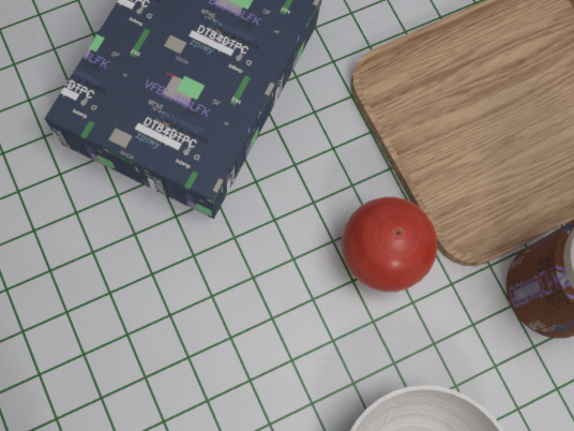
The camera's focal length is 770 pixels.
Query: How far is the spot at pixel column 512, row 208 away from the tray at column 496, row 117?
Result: 8.3 cm.
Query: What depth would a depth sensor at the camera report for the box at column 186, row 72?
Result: 61.0 cm.
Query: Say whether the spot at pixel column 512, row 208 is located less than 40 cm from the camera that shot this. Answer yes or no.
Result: No.
